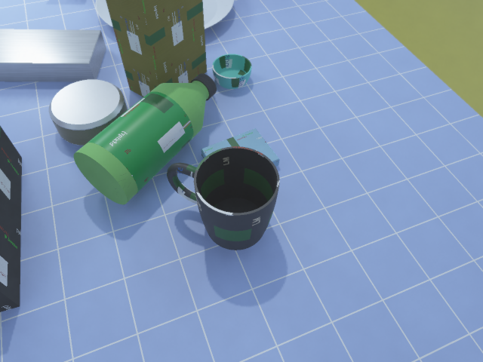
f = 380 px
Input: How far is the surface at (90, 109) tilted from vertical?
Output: Approximately 90°.
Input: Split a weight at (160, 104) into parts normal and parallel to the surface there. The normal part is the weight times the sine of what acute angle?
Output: Approximately 81°.
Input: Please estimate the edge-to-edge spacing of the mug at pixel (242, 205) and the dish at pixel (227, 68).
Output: Approximately 168mm.
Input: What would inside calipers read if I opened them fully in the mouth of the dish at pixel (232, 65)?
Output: Approximately 50mm.
